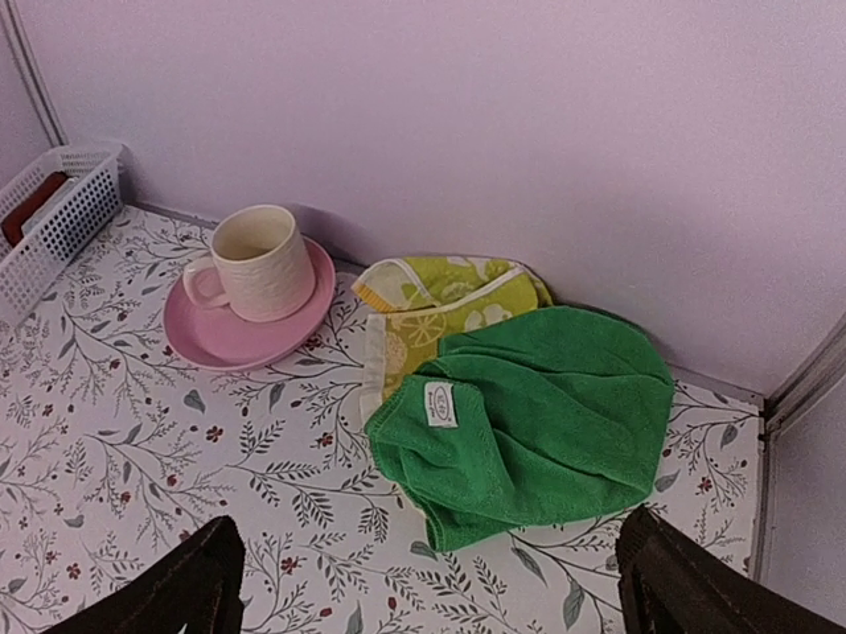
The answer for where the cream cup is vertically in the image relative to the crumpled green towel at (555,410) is up.
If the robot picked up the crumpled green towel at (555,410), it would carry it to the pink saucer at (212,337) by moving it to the left in the frame.
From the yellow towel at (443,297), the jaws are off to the left as seen in the photo.
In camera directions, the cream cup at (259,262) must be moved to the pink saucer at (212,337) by 2.9 inches to the left, 2.9 inches down and 1.8 inches forward.
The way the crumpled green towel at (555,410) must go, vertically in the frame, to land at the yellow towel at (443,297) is up.
